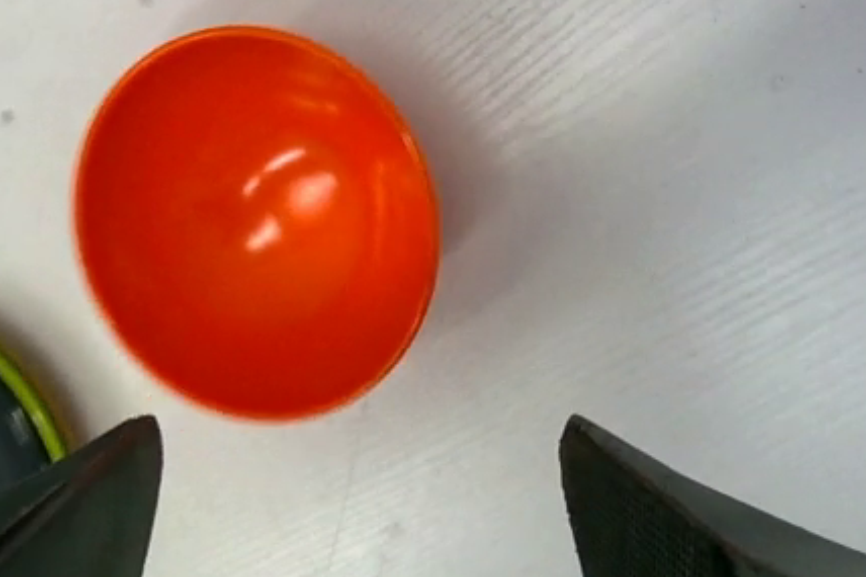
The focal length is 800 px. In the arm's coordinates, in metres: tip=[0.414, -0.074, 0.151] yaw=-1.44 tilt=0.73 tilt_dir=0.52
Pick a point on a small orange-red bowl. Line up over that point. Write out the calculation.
Small orange-red bowl: pixel (257, 227)
Where the gripper would land: (479, 292)
Gap right in the picture ≈ -0.071 m
Gap up in the picture ≈ 0.020 m
Picture right, in the arm's axes = (cos(yaw), sin(yaw)) = (cos(-1.44), sin(-1.44)) = (0.130, -0.991)
Picture up, in the arm's axes = (-sin(yaw), cos(yaw)) = (0.991, 0.130)
Move = gap right × picture right + gap up × picture up = -0.071 × (0.130, -0.991) + 0.020 × (0.991, 0.130) = (0.011, 0.073) m
New position = tip + move = (0.414, -0.074) + (0.011, 0.073) = (0.425, -0.001) m
Distance to move = √(0.011² + 0.073²) = 0.074 m
Lined up before the move (within 0.02 m)? 0.074 ≥ 0.02, so no
